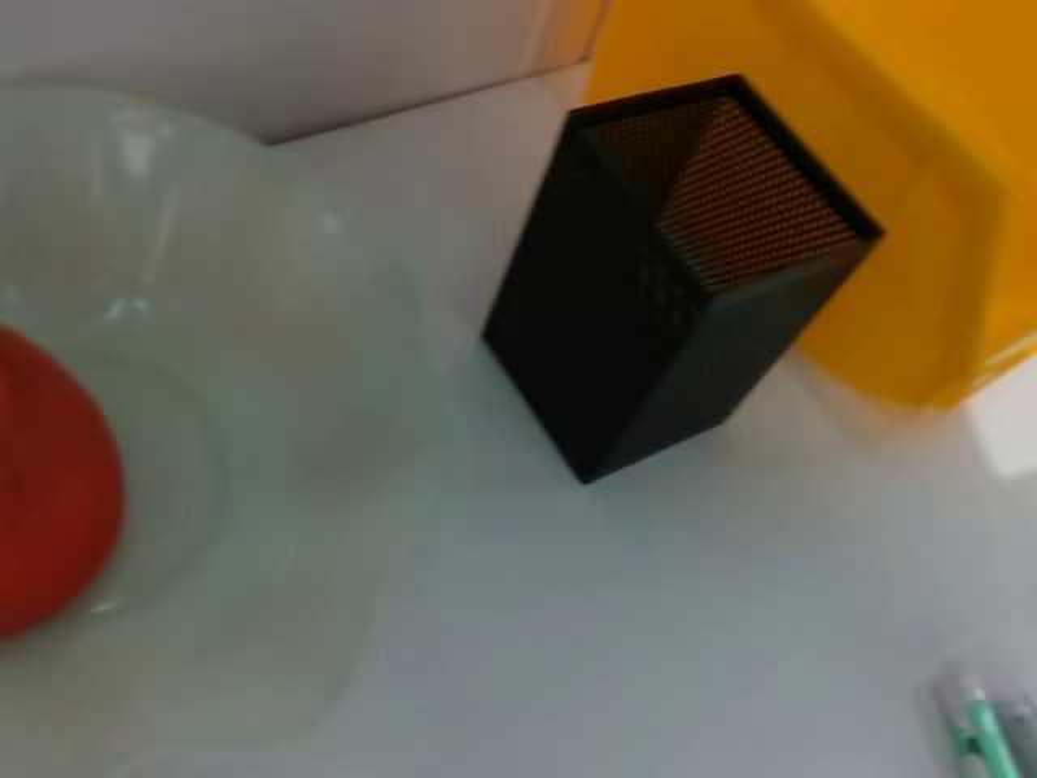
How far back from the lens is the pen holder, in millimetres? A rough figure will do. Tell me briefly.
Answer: Approximately 287 mm.
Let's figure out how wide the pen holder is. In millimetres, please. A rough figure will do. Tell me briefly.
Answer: Around 122 mm, I'd say.
